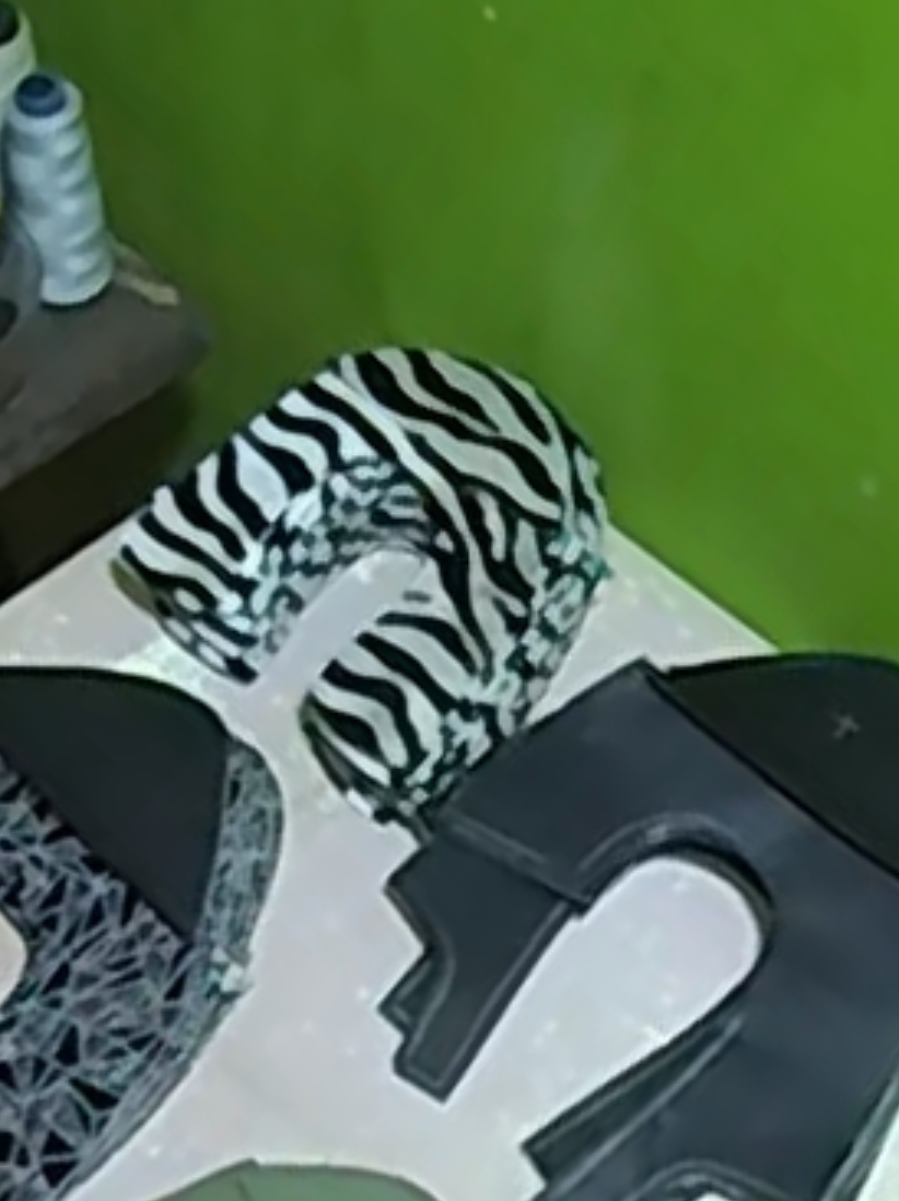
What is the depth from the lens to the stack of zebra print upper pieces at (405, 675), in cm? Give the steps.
Opposite edges: (510, 373), (232, 683)
Real span parallel to the image plane ≈ 17.0 cm
Apparent span = sqrt((510 - 232)^2 + (683 - 373)^2) = 416 px
Focal length ≈ 2000 px
Depth = focal length * real span / apparent span = 2000 * 17.0 / 416 = 81.7 cm
